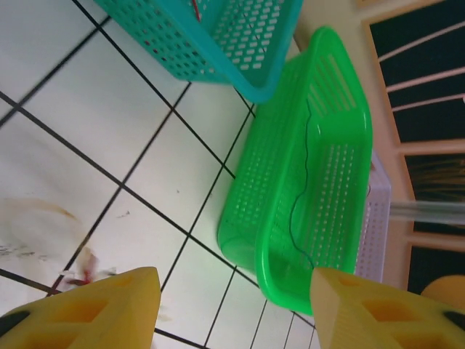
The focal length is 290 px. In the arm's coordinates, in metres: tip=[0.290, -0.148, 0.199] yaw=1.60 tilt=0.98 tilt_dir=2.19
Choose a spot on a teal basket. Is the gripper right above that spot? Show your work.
Teal basket: pixel (236, 46)
Where the gripper would land: (37, 224)
Gap right in the picture: about 0.165 m
Gap up in the picture: about 0.176 m
Picture right, in the arm's axes = (cos(yaw), sin(yaw)) = (cos(1.60), sin(1.60)) = (-0.029, 1.000)
Picture up, in the arm's axes = (-sin(yaw), cos(yaw)) = (-1.000, -0.029)
Move = gap right * picture right + gap up * picture up = 0.165 * (-0.029, 1.000) + 0.176 * (-1.000, -0.029) = (-0.181, 0.160) m
Goal = tip + move = (0.290, -0.148) + (-0.181, 0.160) = (0.109, 0.012) m
Length of the move = sqrt((-0.181)^2 + 0.160^2) = 0.242 m
Lined up (within 0.02 m)? 0.242 >= 0.02, so no
